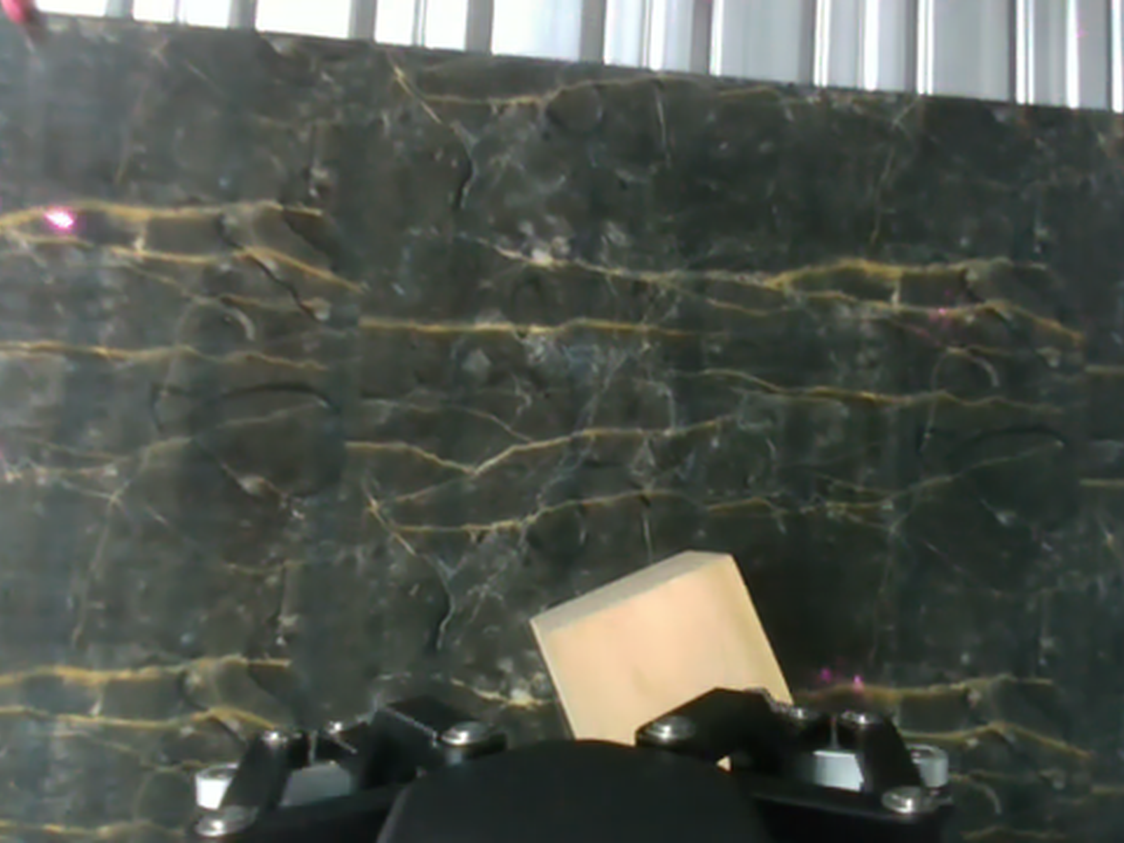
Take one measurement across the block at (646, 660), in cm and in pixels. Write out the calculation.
Physical size ≈ 6.0 cm
Opposite edges: (559, 695), (757, 617)
Apparent size = sqrt((757 - 559)^2 + (695 - 617)^2) = 213 px
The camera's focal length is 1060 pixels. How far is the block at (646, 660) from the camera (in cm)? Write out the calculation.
Distance from the camera = focal length * physical size / apparent size = 1060 * 6.0 / 213 = 29.9 cm
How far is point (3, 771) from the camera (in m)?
0.326
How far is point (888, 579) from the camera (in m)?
0.370
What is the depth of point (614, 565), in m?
0.358
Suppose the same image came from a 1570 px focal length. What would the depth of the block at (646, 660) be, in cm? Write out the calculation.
Distance from the camera = focal length * physical size / apparent size = 1570 * 6.0 / 213 = 44.2 cm
